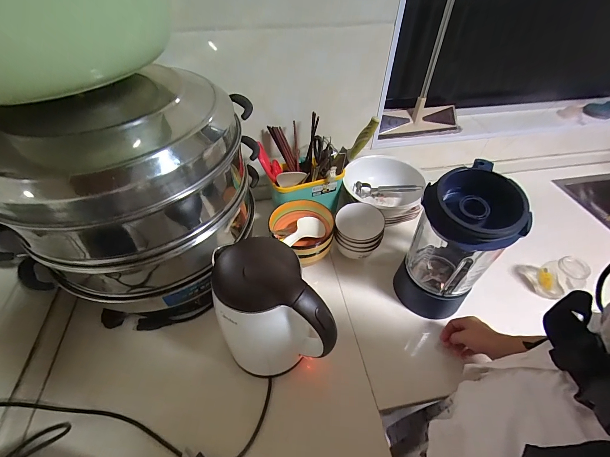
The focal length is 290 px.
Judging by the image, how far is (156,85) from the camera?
0.474 metres

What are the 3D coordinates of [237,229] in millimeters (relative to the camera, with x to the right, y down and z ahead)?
(-149, 1, 650)

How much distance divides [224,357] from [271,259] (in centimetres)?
25.8

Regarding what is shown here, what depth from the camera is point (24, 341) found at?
1.736ft

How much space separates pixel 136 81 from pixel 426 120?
0.743 m

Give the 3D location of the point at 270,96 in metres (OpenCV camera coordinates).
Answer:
(-0.101, -0.389, 0.863)

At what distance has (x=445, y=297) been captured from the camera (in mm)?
575

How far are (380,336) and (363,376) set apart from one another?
0.096 meters

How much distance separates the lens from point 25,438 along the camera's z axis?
47.5cm

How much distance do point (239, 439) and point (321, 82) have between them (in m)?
0.881

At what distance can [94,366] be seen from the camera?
0.554 m

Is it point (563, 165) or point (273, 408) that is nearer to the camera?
point (273, 408)

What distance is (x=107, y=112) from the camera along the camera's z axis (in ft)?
1.302

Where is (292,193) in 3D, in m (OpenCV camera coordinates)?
(-0.032, -0.087, 0.720)

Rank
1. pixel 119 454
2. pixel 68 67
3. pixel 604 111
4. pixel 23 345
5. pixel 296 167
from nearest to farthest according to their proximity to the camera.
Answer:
pixel 68 67 → pixel 119 454 → pixel 23 345 → pixel 296 167 → pixel 604 111

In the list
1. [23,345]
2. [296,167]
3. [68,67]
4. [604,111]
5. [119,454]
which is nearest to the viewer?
[68,67]

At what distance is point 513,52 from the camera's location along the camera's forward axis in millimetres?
900

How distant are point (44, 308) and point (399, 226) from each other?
32.03 inches

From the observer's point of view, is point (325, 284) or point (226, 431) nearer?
point (226, 431)

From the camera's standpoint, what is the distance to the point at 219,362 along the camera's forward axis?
0.551 meters

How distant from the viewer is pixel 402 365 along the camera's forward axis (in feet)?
1.862

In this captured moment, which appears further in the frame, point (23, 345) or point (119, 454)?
point (23, 345)

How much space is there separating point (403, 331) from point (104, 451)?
1.882 feet
